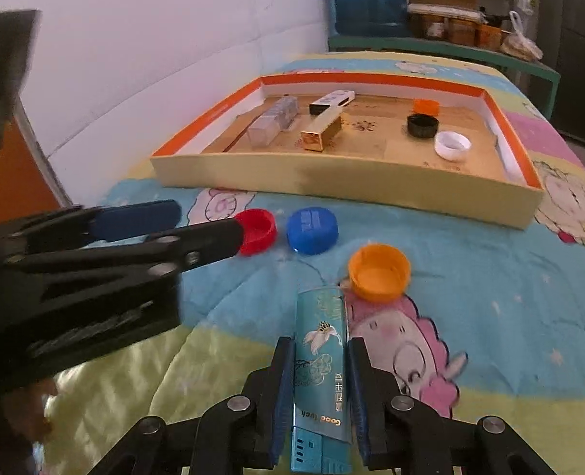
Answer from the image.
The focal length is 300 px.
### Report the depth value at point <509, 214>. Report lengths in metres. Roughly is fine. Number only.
0.15

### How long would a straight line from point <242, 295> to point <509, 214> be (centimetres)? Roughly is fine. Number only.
17

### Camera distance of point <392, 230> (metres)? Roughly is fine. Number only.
0.17

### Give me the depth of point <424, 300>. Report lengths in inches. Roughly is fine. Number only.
5

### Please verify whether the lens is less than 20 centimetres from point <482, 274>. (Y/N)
Y.

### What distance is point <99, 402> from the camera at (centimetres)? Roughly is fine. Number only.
12

